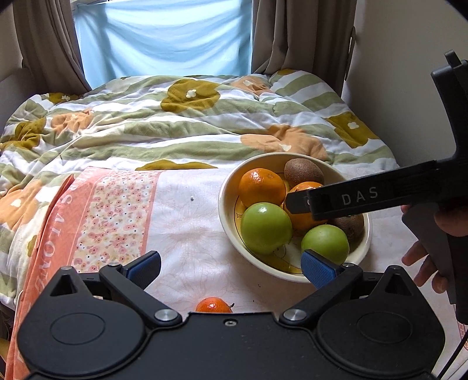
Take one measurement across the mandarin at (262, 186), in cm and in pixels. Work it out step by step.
True size ≈ 5.7 cm
Endpoints: (238, 188), (285, 185)
Size in pixels = sqrt((285 - 238)^2 + (188 - 185)^2) = 47 px
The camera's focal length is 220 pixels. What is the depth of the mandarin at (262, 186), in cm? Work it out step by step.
Depth = focal length * true size / size in pixels = 220 * 5.7 / 47 = 26.7 cm
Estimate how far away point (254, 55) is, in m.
1.07
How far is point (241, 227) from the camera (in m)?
0.23
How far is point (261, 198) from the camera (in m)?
0.25
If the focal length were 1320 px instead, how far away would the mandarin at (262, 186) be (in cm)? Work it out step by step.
Depth = focal length * true size / size in pixels = 1320 * 5.7 / 47 = 160.1 cm
